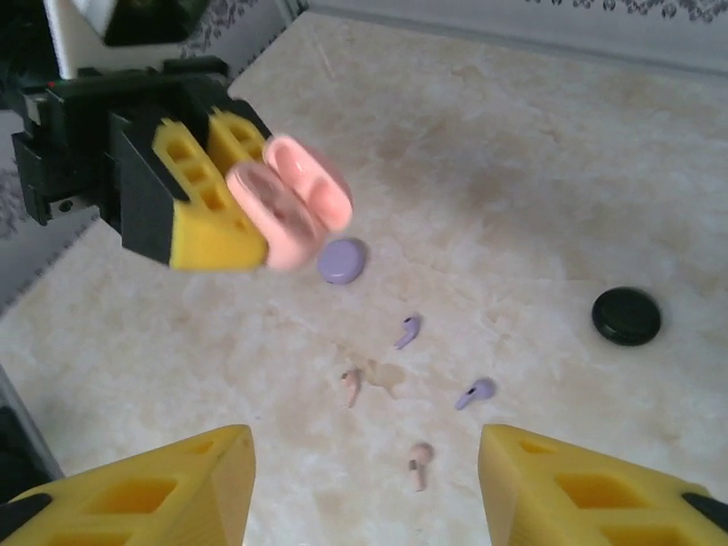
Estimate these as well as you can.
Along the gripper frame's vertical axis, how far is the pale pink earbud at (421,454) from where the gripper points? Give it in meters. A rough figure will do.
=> 0.21 metres down
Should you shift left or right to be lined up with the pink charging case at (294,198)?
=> Left
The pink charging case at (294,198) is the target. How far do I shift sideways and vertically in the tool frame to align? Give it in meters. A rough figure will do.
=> 0.03 metres left, 0.02 metres up
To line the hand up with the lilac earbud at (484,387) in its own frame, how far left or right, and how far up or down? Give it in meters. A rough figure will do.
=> 0.10 metres right, 0.17 metres down
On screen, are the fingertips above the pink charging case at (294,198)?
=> No
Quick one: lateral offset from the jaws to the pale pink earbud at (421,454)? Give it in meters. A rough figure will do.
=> 0.05 metres right
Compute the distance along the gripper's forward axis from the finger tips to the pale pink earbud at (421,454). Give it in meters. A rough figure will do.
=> Roughly 0.19 metres
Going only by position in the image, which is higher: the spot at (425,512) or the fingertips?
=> The fingertips
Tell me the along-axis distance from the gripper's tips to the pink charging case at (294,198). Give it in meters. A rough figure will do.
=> Roughly 0.12 metres
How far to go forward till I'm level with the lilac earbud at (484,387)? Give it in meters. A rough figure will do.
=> Roughly 0.22 metres
